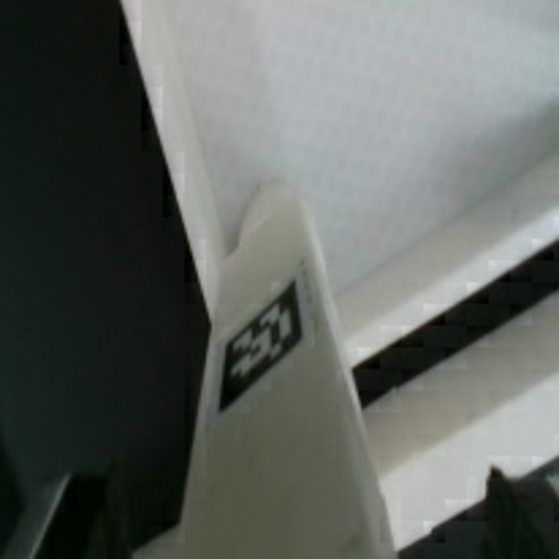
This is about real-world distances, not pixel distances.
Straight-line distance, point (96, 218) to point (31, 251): 29 mm.
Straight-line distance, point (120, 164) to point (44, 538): 117 mm.
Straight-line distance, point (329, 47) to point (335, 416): 116 mm.
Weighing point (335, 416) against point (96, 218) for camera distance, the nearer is point (335, 416).
